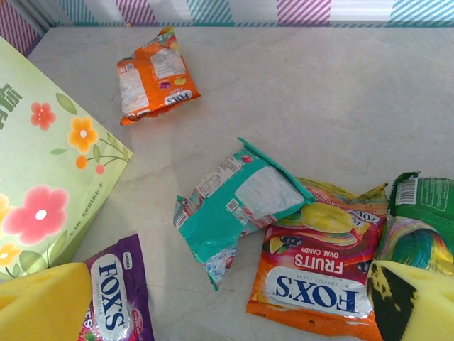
Query: Seen from the camera, which is farther off, the teal packet at pixel (248, 192) or the orange packet at pixel (157, 83)? Answer in a sentence.
Result: Of the teal packet at pixel (248, 192) and the orange packet at pixel (157, 83), the more remote from the camera is the orange packet.
Query: Ranking the green packet at pixel (418, 234) and the bag at pixel (64, 163) by distance from the camera, which comes out farther? Answer in a sentence.
Result: Of the green packet at pixel (418, 234) and the bag at pixel (64, 163), the more distant from the viewpoint is the bag.
Query: What width must the gripper clear to close on the orange packet at pixel (157, 83)? Answer in a sentence.
Result: To grasp the orange packet at pixel (157, 83), the gripper must open about 10.9 cm.
